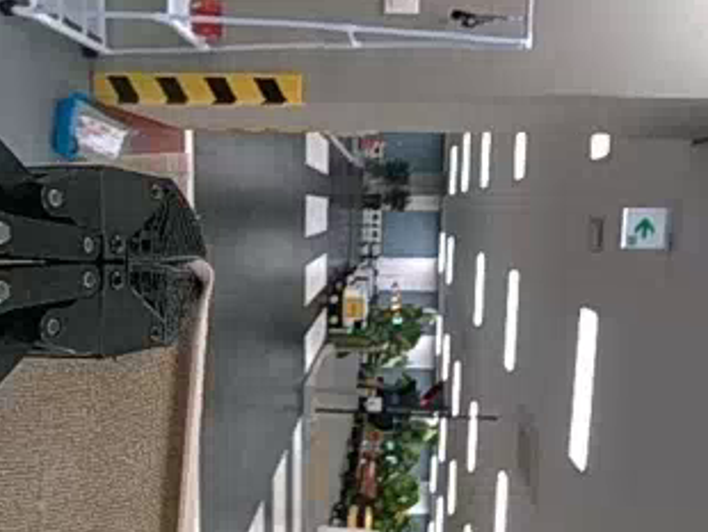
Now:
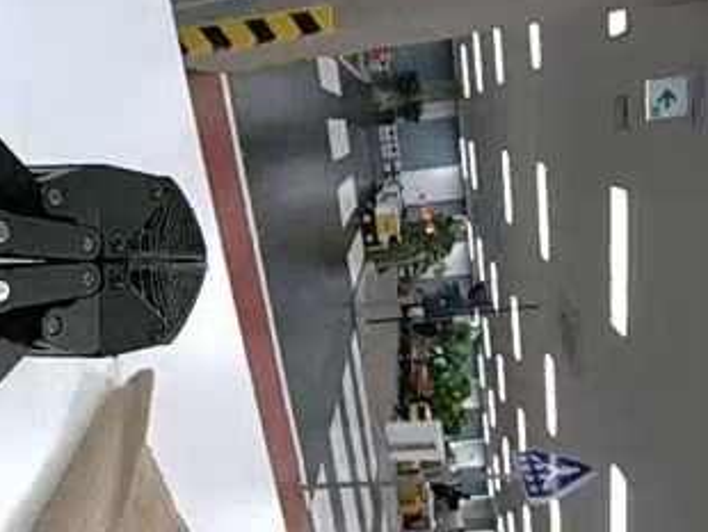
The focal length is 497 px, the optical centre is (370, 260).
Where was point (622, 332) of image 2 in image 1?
[580, 466]
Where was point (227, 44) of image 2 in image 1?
[182, 98]
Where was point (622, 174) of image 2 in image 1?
[593, 296]
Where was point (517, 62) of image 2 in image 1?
[502, 169]
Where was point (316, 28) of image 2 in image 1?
[282, 98]
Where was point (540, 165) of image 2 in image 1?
[513, 272]
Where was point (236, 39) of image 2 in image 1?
[193, 95]
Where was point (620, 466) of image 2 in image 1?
out of view
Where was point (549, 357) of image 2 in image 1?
[503, 475]
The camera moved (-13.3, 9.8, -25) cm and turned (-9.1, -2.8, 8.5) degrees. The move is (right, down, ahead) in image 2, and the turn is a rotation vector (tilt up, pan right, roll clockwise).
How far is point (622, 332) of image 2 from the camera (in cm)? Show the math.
In image 1: (580, 466)
Lens distortion: small
Corrected for the turn = (580, 466) rotated by (9.1, 2.8, -8.5) degrees = (621, 349)
Shift in y = 349 − 332 = 17 px
Pixels from centre = 349 − 260 = 89 px
Depth = (focal length × move down − pixels from centre × move ahead) ÷ shift = (497 × 9.8 − 89 × (-25)) ÷ 17 = (4870.6 − (-2225)) ÷ 17 = 7095.6 ÷ 17 = 417.4 cm
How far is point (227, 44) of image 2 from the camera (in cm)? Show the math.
In image 1: (182, 98)
Lens distortion: small
Corrected for the turn = (182, 98) rotated by (9.1, 2.8, -8.5) degrees = (170, 40)
Shift in x = 170 − 227 = -57 px
Pixels from centre = 170 − 370 = -200 px
Depth = (focal length × move right − pixels from centre × move ahead) ÷ shift = (497 × (-13.3) − (-200) × (-25)) ÷ (-57) = (-6610.1 − 5000) ÷ (-57) = -11610.1 ÷ (-57) = 203.7 cm
